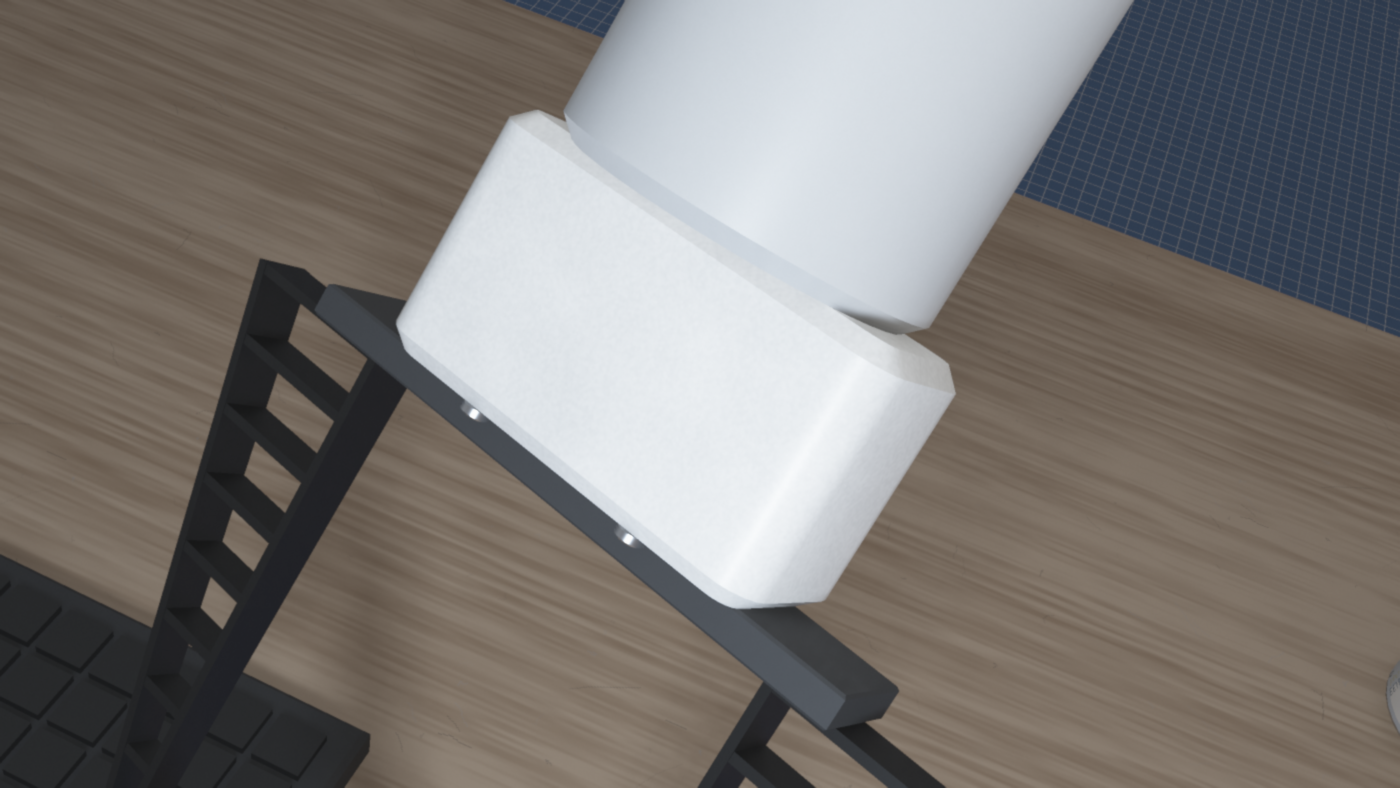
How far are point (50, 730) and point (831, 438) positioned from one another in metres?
0.346

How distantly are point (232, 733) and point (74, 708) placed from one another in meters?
0.047

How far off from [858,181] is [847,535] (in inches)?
2.13

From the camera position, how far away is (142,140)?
692 mm

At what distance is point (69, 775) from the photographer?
471 mm

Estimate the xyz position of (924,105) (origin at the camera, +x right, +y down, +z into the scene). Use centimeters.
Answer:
(2.9, -3.8, 21.4)

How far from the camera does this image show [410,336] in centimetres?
25.5

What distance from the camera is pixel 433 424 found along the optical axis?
2.001 feet

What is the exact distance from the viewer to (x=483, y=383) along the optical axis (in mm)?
247

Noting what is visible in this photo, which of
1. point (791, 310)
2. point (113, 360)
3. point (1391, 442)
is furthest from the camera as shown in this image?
point (1391, 442)

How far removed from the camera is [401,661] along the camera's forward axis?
0.535 m

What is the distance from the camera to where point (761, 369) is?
22.5cm

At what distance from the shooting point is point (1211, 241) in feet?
7.420

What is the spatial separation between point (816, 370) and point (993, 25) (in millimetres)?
51

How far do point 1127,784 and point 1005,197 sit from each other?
0.371 m

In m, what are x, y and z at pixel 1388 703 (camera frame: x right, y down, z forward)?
(0.249, 0.112, 0.591)

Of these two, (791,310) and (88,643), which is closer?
(791,310)

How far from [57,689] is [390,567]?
0.116m

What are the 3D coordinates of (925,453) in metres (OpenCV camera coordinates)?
(0.089, 0.024, 0.646)

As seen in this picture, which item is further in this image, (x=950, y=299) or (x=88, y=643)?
(x=950, y=299)

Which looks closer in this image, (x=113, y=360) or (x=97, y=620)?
(x=97, y=620)

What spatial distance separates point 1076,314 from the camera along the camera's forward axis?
72.3 cm

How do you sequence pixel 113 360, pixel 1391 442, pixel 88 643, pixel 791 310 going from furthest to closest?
pixel 1391 442
pixel 113 360
pixel 88 643
pixel 791 310
